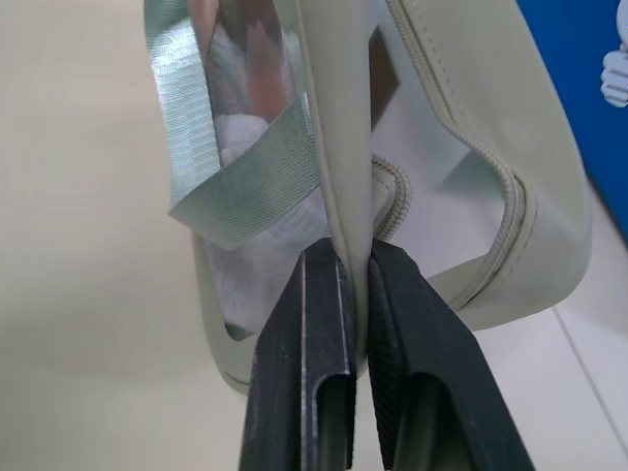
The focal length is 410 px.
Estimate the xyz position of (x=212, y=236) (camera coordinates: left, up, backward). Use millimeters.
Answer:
(34, 0, -137)

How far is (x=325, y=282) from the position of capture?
70mm

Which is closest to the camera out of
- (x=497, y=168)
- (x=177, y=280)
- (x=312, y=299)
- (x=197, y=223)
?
(x=312, y=299)

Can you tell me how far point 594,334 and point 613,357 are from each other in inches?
0.79

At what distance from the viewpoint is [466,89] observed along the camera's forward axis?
0.344 feet

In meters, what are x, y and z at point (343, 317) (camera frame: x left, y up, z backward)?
(-0.005, -0.013, -0.065)

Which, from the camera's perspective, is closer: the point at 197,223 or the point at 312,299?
the point at 312,299

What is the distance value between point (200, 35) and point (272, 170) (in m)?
0.10

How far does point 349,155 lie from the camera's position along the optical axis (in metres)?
0.08

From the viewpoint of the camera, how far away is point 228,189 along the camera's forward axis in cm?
11.8

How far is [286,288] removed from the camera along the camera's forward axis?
2.79 inches

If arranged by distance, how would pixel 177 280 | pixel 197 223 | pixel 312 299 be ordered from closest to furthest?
pixel 312 299, pixel 197 223, pixel 177 280

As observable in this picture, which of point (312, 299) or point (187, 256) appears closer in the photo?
point (312, 299)

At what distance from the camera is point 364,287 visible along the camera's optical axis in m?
0.07

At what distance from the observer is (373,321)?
70mm

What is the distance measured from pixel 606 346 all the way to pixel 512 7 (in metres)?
0.28

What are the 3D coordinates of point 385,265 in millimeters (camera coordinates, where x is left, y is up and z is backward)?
(-13, -5, -73)

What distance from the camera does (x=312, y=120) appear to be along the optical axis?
7.9cm

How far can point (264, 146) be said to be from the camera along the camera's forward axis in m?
0.10

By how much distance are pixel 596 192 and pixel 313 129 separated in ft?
1.24

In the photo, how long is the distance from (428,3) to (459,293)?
72 millimetres

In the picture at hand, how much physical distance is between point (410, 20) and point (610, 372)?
0.30m

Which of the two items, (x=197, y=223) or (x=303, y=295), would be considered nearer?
(x=303, y=295)
